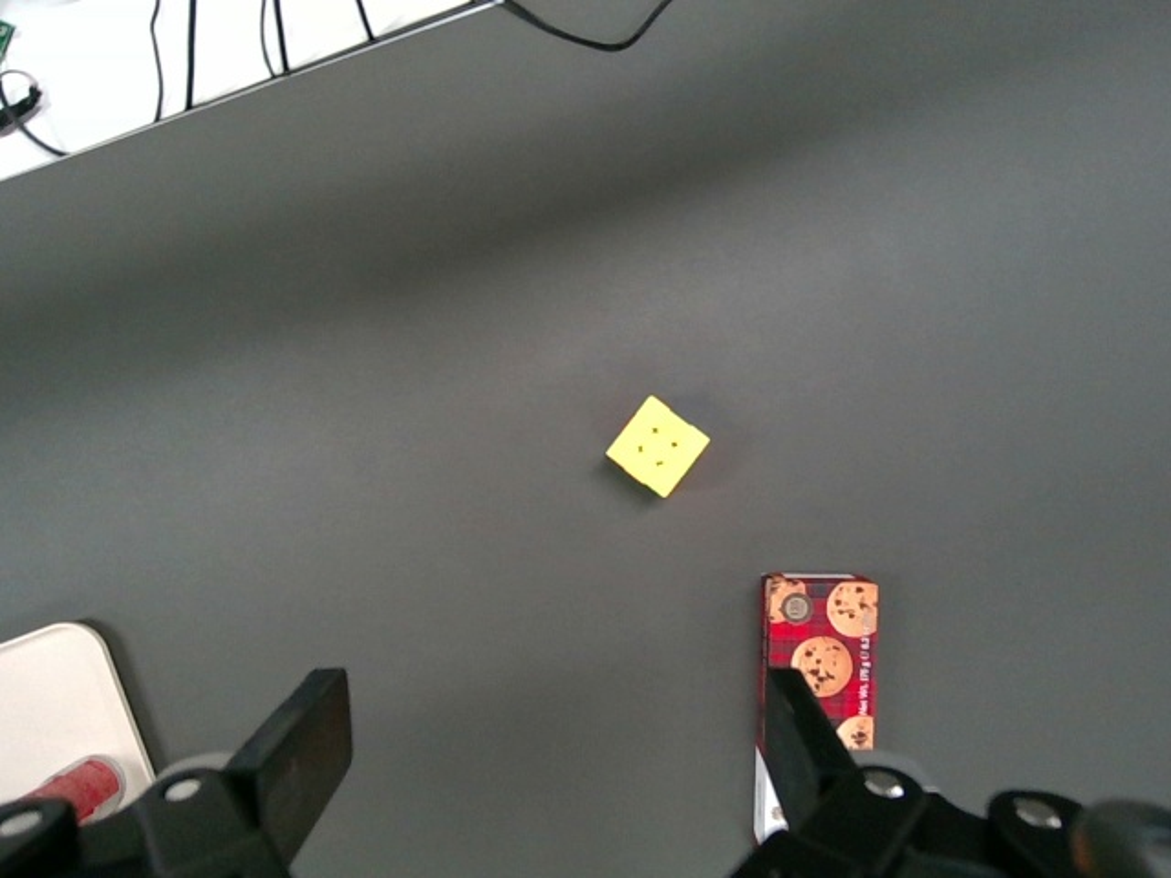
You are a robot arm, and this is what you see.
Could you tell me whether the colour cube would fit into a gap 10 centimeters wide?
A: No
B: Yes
B
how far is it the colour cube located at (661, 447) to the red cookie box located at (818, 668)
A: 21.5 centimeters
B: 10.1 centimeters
A
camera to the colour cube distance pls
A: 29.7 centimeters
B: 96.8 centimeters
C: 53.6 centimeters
C
